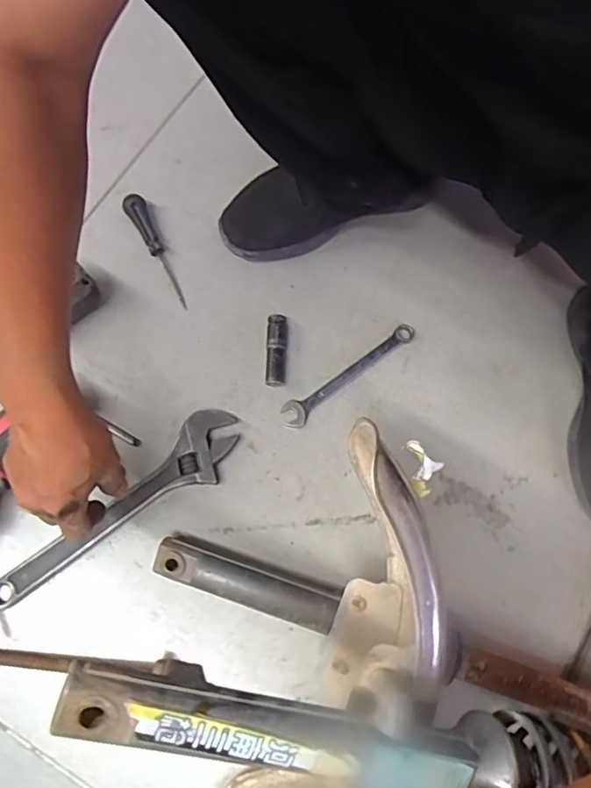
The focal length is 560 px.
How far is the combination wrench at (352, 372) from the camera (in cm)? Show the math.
Edges: (285, 422), (408, 324)
Physical span across the line of sight ≈ 17.4 cm
Span in the image = √((408 - 285)² + (422 - 324)²) = 157 px
Depth = focal length · physical span / span in the image = 560 · 17.4 / 157 = 62.1 cm
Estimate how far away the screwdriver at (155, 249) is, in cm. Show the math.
Edges: (122, 201), (187, 306)
Physical span across the line of sight ≈ 14.3 cm
Span in the image = √((187 - 122)² + (306 - 201)²) = 123 px
Depth = focal length · physical span / span in the image = 560 · 14.3 / 123 = 65.1 cm
